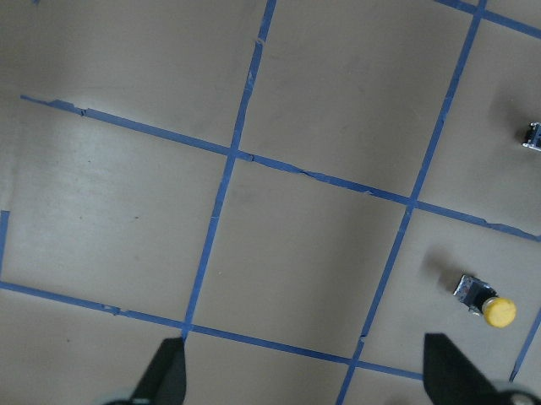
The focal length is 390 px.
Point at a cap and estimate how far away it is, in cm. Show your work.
Position in the image: (499, 310)
Edges: (483, 312), (516, 312)
Size in pixels = 516 - 483 = 33 px
Physical size ≈ 4.0 cm
Distance from the camera = focal length · physical size / size in pixels = 390 · 4.0 / 33 = 47.3 cm
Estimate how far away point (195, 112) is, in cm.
46.6
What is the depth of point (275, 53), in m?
0.46
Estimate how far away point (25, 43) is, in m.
0.44
